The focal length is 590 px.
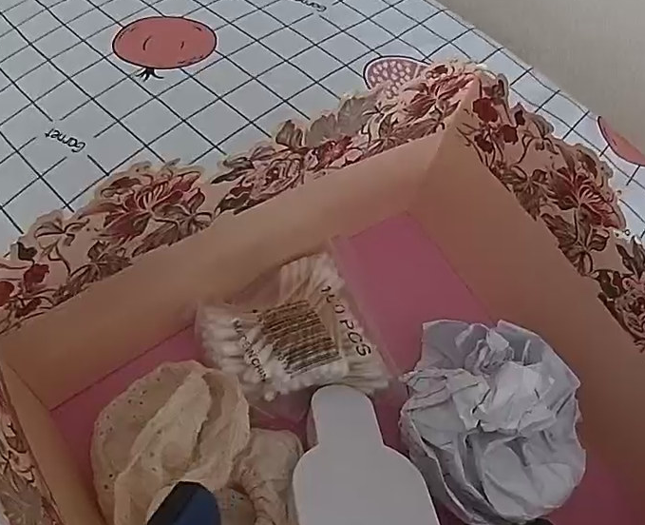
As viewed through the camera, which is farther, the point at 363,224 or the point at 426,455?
the point at 363,224

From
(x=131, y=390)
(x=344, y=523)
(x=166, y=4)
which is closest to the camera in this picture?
(x=344, y=523)

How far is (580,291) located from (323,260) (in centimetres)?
12.0

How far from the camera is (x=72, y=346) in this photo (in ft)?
0.71

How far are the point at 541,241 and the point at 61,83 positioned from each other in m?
0.31

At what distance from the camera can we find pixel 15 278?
166mm

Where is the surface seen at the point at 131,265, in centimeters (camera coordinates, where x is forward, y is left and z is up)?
(20.5, 7.0, 0.0)

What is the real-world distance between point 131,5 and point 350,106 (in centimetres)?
27.9

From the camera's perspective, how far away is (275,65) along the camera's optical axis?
376 millimetres

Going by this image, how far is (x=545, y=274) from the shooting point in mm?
253

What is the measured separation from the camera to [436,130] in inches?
10.34

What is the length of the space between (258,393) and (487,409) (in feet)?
0.31

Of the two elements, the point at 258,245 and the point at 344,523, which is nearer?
the point at 344,523

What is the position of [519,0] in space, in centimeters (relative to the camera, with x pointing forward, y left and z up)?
(43.3, -15.3, 22.3)

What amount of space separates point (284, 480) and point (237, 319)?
0.07m

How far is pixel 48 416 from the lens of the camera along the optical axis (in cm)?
23.3

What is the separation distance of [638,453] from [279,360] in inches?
6.82

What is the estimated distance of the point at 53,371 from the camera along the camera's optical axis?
22.0 cm

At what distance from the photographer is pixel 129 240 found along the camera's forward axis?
192 mm

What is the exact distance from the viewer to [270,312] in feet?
0.81

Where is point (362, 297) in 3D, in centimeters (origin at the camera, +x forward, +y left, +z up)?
(28.9, -2.0, -1.7)

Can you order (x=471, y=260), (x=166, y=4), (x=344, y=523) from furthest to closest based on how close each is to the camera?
1. (x=166, y=4)
2. (x=471, y=260)
3. (x=344, y=523)

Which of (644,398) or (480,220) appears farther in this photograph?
(480,220)
